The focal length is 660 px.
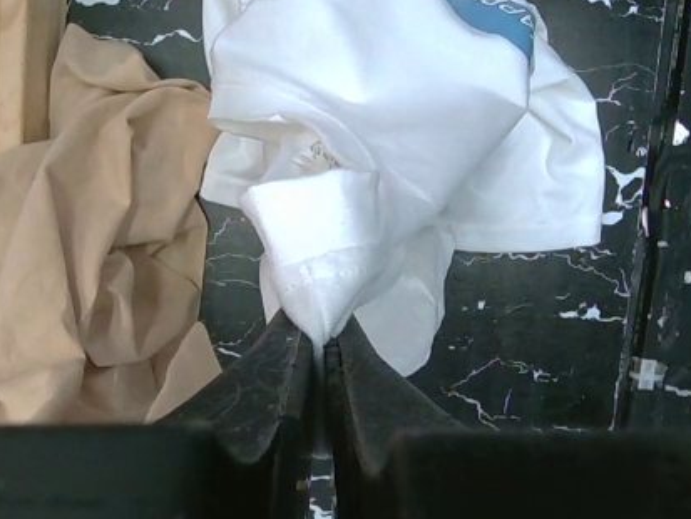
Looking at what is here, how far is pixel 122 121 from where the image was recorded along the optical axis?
1.199 feet

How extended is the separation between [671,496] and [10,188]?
1.251 feet

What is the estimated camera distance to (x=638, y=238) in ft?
1.423

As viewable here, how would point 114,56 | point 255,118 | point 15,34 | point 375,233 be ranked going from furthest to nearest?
1. point 114,56
2. point 15,34
3. point 255,118
4. point 375,233

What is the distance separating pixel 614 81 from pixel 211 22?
0.848 feet

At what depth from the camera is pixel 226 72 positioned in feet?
0.908

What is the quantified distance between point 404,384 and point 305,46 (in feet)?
0.684

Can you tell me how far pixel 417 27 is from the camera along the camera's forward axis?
11.18 inches

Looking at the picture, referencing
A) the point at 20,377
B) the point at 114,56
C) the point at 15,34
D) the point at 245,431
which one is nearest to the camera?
the point at 245,431

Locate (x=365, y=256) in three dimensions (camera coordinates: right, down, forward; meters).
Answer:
(0.004, -0.001, 0.121)

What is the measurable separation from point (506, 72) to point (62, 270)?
0.769 ft

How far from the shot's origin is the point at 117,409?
39.4 centimetres

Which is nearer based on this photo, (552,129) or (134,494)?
(134,494)

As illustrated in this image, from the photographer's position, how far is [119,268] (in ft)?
1.208

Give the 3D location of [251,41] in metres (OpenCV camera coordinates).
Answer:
(-0.040, -0.093, 0.274)

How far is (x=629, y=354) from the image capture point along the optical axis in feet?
1.460

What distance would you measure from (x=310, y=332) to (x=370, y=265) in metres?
0.016

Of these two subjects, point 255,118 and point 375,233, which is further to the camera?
point 255,118

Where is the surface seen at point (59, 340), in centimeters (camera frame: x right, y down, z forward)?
(-14.0, 3.9, 31.7)

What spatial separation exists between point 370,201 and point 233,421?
0.057m

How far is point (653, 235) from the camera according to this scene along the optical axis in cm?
43.5

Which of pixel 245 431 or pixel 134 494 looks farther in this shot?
pixel 245 431

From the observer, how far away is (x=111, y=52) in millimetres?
387
